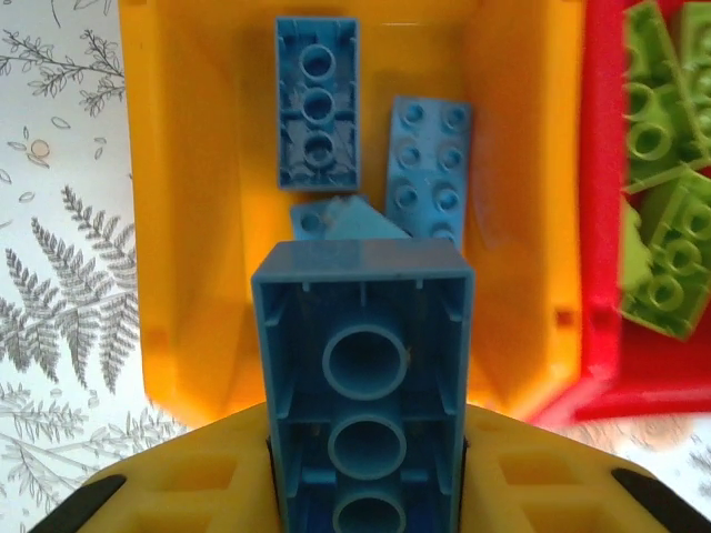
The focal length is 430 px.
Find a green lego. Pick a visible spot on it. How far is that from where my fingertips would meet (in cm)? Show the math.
Where the fingertips would meet: pixel (367, 425), depth ≈ 9.4 cm
Green lego: pixel (668, 304), depth ≈ 17.8 cm
Forward = object depth − fingertip depth = 17.8 − 9.4 = 8.4 cm
Right of the fingertips ≈ 12.7 cm
Down from the fingertips ≈ -1.9 cm
Distance = √(forward² + right² + down²) = √(8.4² + 12.7² + (-1.9)²) = 15.3 cm
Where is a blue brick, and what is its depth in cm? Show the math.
Location: (363, 321)
Edges: (266, 385), (464, 385)
Apparent size = 464 − 266 = 198 px
True size ≈ 3.0 cm
Depth = focal length × true size ÷ apparent size = 430 × 3.0 ÷ 198 = 6.5 cm
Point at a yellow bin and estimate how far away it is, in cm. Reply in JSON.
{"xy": [201, 71], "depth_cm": 13.7}
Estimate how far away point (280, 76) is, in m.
0.160
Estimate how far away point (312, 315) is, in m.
0.074
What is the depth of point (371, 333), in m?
0.075
